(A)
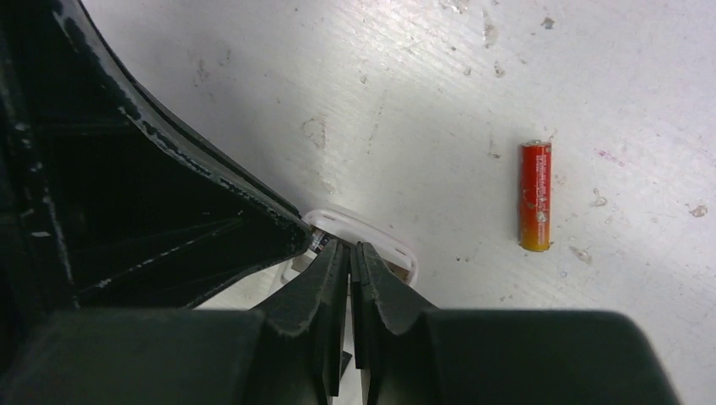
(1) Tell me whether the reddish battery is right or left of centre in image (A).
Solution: Right
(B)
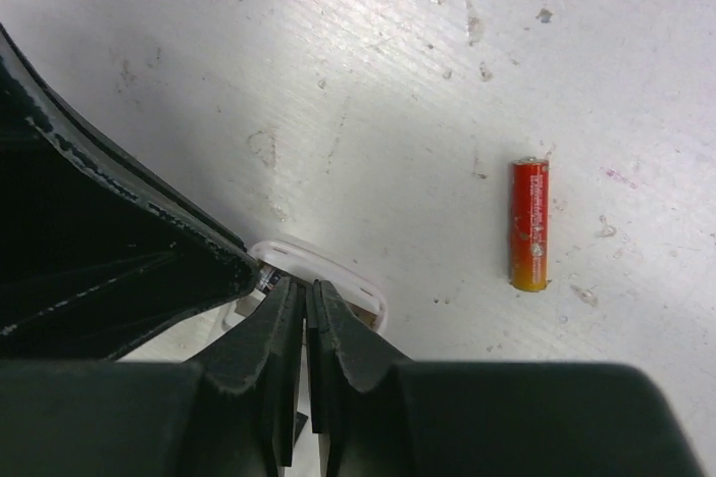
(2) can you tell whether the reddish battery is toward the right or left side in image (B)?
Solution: Right
